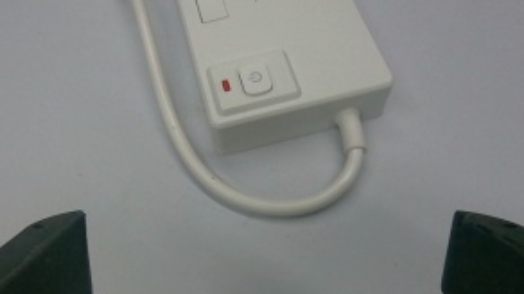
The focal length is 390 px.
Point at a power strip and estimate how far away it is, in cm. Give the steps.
Pixel: (289, 61)
Edge pixels: (195, 72), (366, 29)
Apparent span = sqrt((366 - 195)^2 + (72 - 29)^2) = 176 px
Real span: about 8.3 cm
Distance from the camera = focal length * real span / apparent span = 390 * 8.3 / 176 = 18.4 cm
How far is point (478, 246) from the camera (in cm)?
8.4
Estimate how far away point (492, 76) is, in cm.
19.7
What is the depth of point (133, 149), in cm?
19.8
